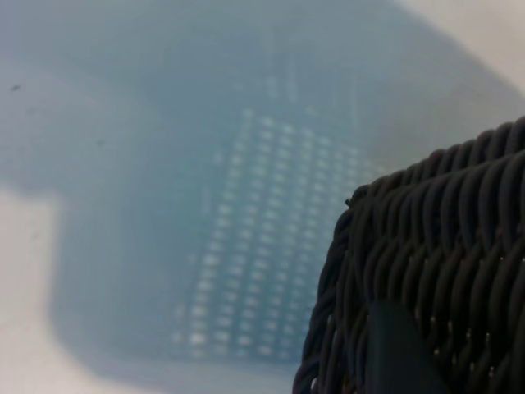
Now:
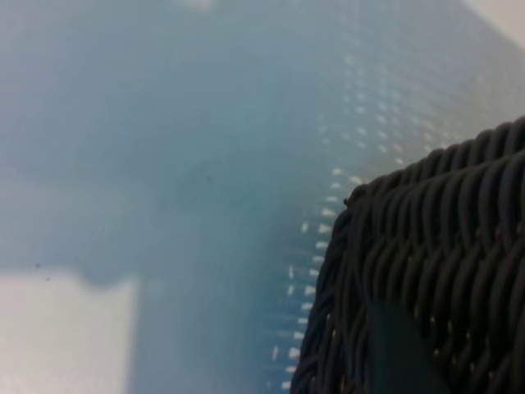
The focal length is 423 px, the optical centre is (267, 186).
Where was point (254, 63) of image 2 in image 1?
out of view
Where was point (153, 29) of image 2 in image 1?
out of view
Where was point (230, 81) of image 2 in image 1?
out of view
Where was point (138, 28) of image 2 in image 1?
out of view
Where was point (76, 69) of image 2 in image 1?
out of view
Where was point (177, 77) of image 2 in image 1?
out of view
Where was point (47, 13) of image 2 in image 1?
out of view
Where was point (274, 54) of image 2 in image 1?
out of view
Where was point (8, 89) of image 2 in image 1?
out of view
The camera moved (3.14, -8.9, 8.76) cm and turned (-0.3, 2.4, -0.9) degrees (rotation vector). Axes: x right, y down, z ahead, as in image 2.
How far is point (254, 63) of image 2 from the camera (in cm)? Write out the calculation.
Same point in image 1: out of view, so can't triangulate
Estimated depth ≈ 20.3 cm
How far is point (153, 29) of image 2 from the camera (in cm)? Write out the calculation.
Same point in image 1: out of view, so can't triangulate
Estimated depth ≈ 18.0 cm
